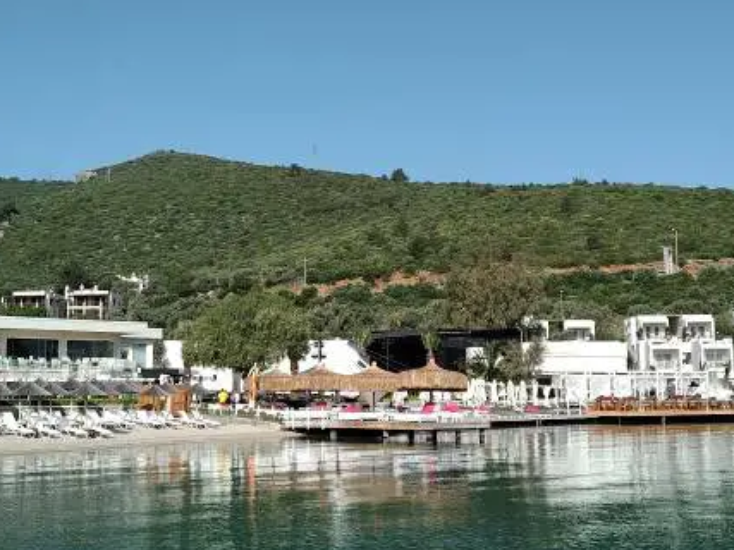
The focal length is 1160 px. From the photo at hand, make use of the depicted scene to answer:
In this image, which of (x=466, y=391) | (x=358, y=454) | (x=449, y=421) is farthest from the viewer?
(x=466, y=391)

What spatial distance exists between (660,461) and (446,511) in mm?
18104

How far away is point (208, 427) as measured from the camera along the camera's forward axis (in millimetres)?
59285

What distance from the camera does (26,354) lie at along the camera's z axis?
72.8 meters

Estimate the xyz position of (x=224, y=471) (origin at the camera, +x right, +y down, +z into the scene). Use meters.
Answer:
(-5.10, 7.04, 41.58)

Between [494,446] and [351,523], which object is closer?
[351,523]

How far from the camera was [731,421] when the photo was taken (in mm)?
77228

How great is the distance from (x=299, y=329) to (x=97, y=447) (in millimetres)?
25728

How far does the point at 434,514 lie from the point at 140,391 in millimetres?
38569

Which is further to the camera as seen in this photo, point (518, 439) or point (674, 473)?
point (518, 439)

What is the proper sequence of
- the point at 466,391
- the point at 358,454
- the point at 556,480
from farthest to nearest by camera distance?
the point at 466,391
the point at 358,454
the point at 556,480

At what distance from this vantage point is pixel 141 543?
85.0ft

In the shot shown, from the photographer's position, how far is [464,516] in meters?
30.4

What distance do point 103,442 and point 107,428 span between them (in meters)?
2.96

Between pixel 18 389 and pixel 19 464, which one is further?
pixel 18 389

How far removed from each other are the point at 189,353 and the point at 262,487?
37.6m

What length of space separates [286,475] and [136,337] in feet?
133

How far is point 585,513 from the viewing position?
31033 mm

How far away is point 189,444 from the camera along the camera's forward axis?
54.3 m

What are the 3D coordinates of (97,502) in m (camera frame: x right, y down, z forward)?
(-7.52, 6.35, 32.43)

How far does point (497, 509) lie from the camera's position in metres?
31.7

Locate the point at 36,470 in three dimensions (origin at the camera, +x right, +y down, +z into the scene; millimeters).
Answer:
(-11787, 6973, 41589)

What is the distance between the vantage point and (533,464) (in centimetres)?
4522
